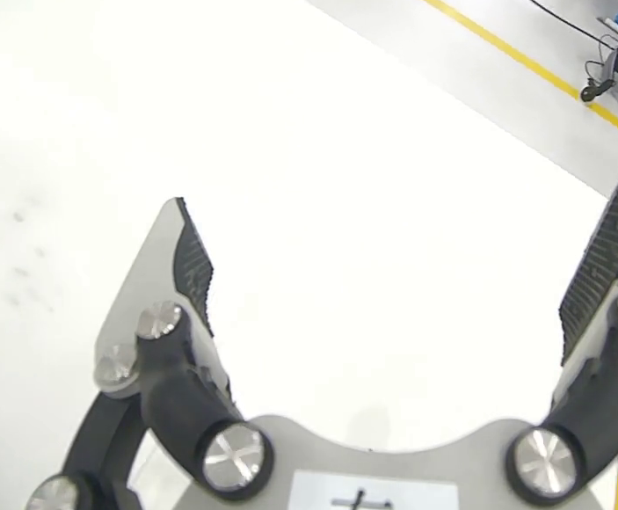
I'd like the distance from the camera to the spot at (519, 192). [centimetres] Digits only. 37.7
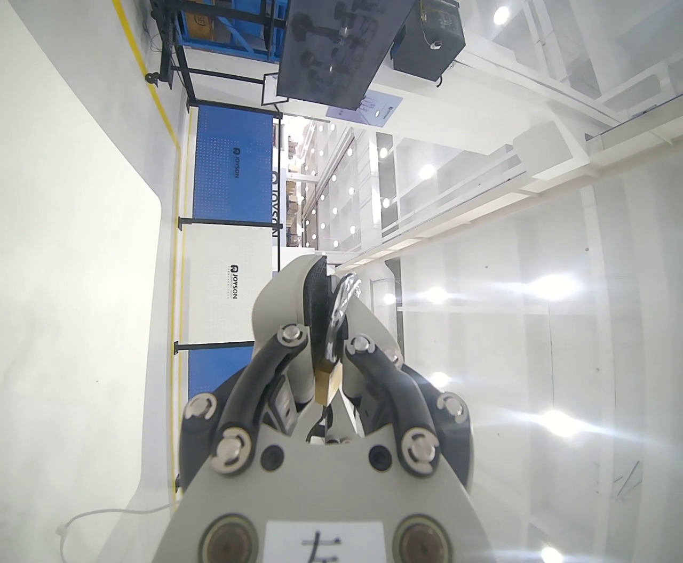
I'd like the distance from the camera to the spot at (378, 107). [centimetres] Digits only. 292.2
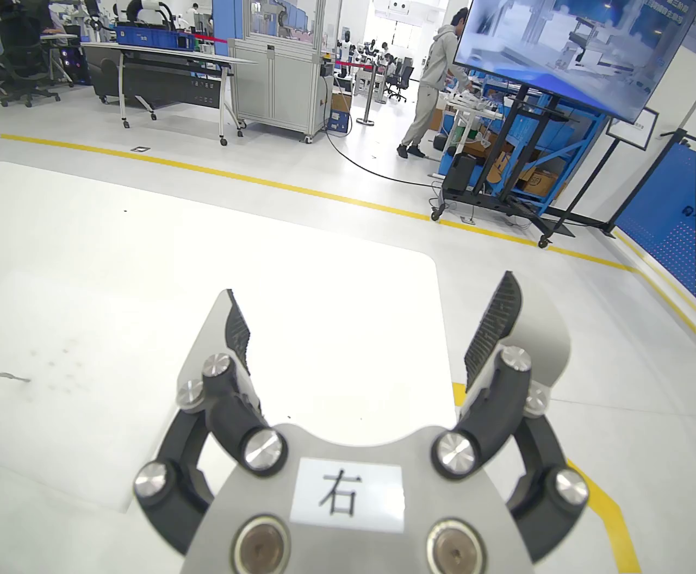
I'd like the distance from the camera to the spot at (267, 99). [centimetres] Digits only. 267.3
